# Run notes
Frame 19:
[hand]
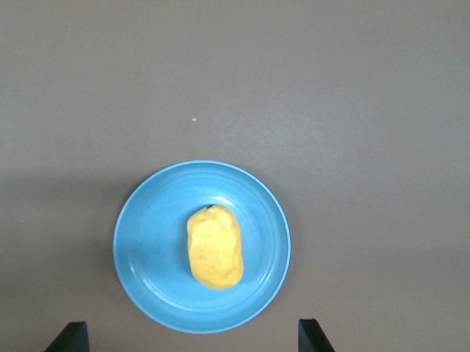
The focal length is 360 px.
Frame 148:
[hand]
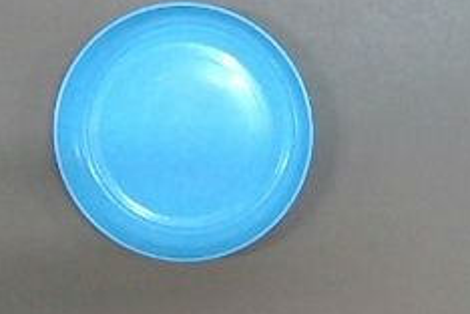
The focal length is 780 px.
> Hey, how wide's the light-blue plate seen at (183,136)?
0.199 m
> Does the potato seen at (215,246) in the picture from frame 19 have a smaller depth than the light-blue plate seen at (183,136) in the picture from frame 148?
yes
